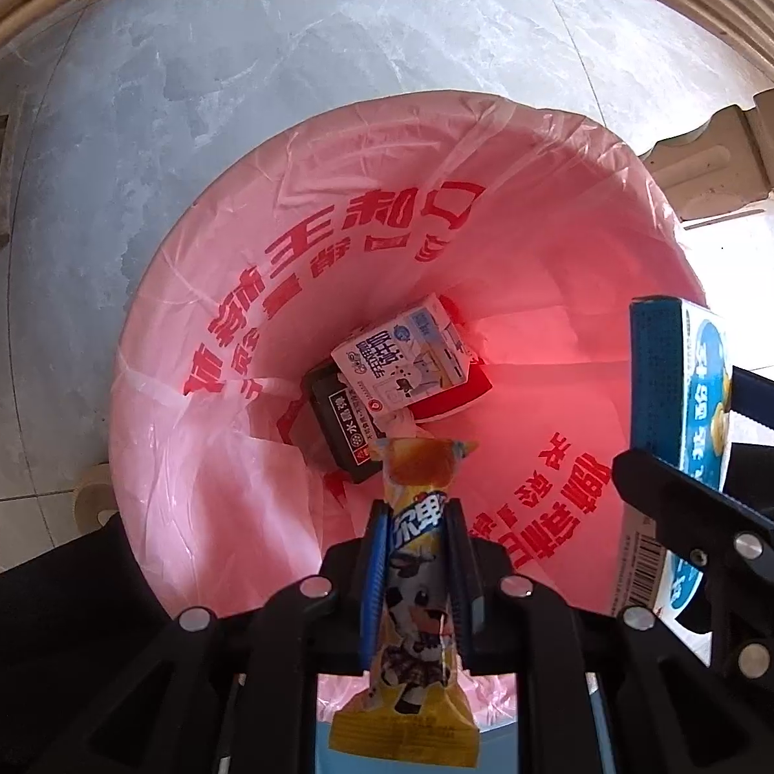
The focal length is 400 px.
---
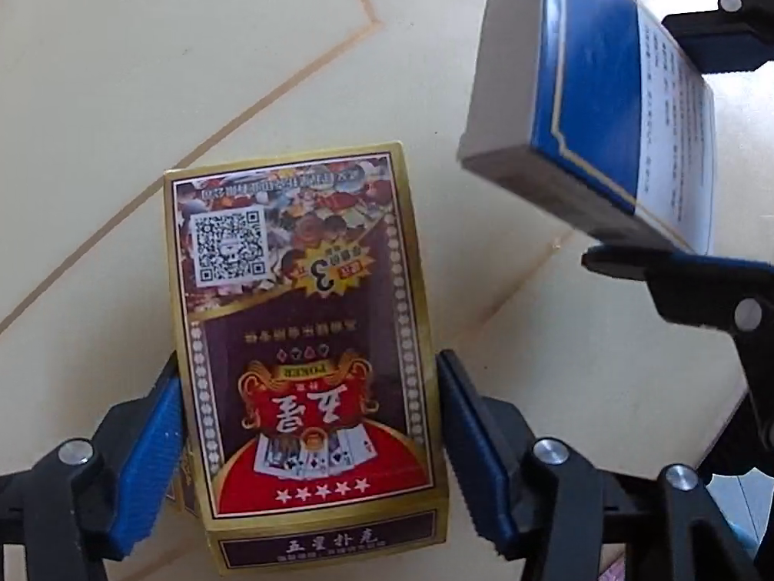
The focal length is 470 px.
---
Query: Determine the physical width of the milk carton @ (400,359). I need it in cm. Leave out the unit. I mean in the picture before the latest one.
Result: 9.2
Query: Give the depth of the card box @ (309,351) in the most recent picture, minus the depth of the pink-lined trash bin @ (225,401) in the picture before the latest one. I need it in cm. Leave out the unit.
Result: -5.5
